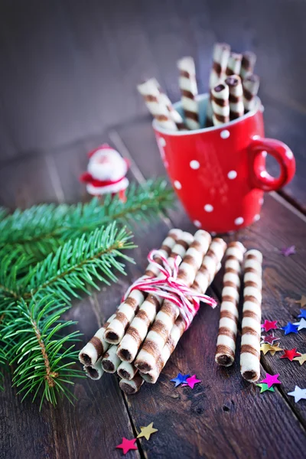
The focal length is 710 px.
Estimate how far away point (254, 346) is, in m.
0.42
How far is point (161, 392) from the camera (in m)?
0.42
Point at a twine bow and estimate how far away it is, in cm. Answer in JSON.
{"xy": [171, 288], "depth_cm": 45.5}
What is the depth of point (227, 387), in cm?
41.4
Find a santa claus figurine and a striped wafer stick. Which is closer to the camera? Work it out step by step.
Santa claus figurine: at (106, 172), depth ≈ 61.1 cm
Striped wafer stick: at (180, 323), depth ≈ 44.7 cm
Comparison: 44.7 < 61.1
Answer: striped wafer stick
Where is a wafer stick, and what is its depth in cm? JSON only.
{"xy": [170, 307], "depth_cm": 44.7}
